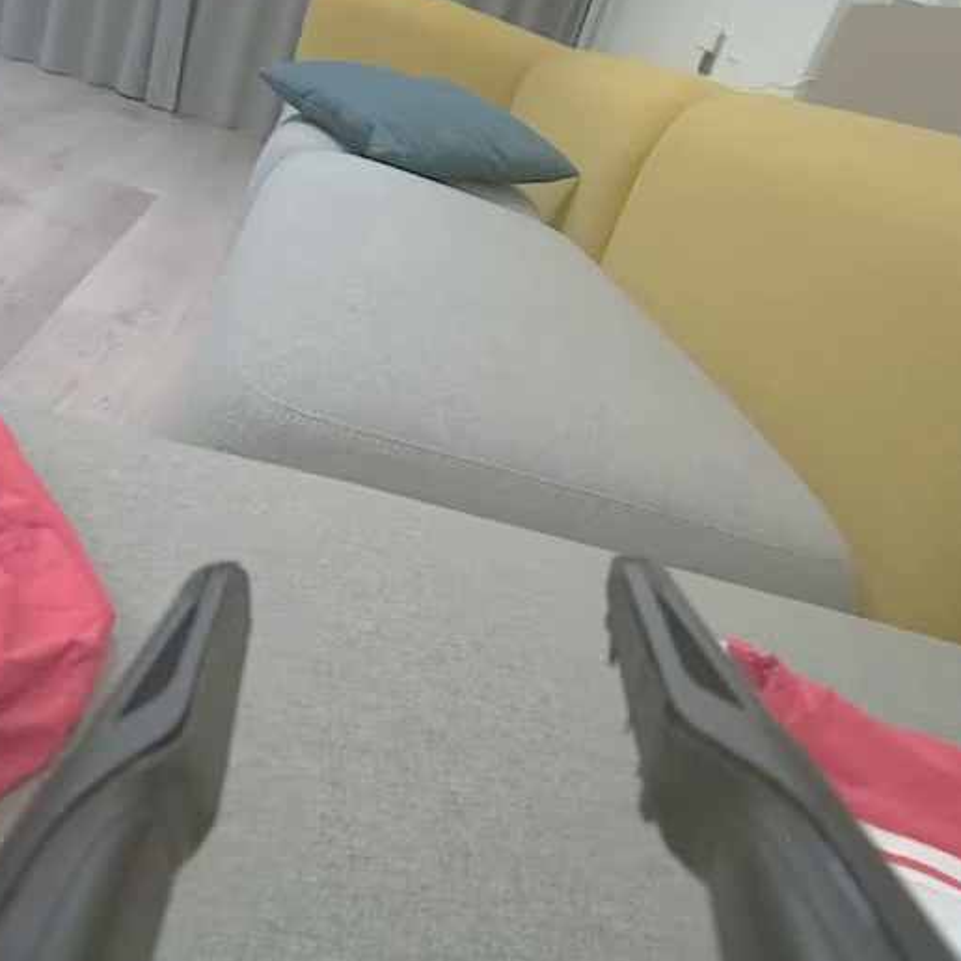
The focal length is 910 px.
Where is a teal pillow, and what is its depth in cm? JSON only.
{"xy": [425, 127], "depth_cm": 162.4}
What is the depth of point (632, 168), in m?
1.654
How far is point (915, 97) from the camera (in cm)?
144.0
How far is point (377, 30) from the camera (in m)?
2.644
